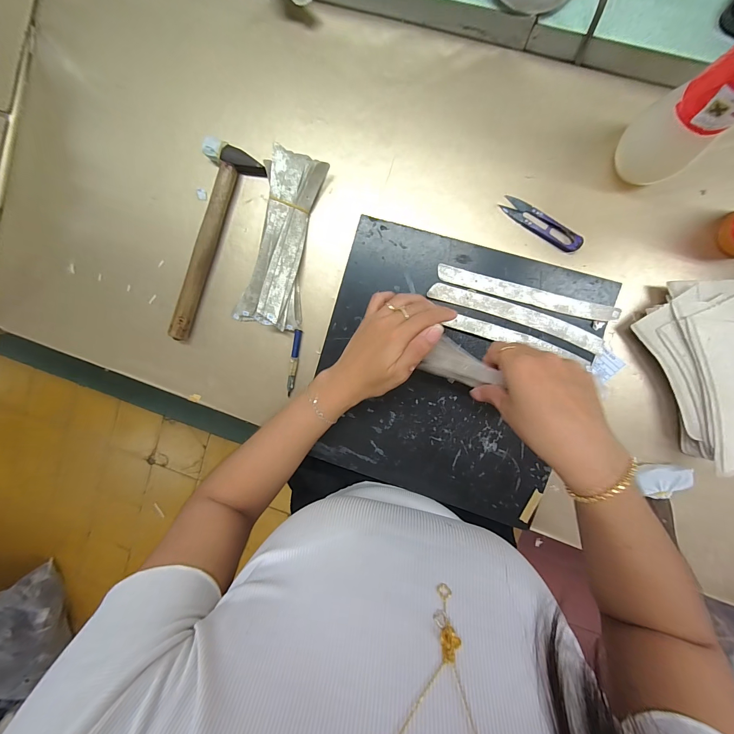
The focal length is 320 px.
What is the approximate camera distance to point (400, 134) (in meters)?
0.388

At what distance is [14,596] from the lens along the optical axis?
3.966 ft

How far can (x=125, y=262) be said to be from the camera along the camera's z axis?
449 mm

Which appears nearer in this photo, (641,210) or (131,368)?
(641,210)

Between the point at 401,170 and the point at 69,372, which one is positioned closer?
the point at 401,170

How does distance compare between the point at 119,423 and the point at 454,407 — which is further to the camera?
the point at 119,423

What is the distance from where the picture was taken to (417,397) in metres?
0.387

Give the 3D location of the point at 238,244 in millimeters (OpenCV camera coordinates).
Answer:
(-169, -161, 423)

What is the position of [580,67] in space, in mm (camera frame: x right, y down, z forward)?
(240, -337, 360)

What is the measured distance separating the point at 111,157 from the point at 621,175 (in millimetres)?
641

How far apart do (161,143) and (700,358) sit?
684mm

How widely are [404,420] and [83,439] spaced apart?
5.074 ft

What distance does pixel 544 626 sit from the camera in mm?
211

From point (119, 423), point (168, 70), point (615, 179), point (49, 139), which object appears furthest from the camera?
point (119, 423)

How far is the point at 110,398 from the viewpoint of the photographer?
4.007 ft

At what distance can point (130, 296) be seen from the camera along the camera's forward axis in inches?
17.56

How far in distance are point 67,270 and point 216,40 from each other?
36.3cm

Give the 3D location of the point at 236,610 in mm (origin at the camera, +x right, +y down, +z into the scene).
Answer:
(-82, 153, 201)

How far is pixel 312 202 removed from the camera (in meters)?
0.400

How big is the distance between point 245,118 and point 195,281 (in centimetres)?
21.5

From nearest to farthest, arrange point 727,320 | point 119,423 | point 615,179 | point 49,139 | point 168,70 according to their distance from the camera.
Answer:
1. point 727,320
2. point 615,179
3. point 168,70
4. point 49,139
5. point 119,423

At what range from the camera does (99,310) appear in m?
0.457

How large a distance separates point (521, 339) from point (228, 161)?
41.6 centimetres
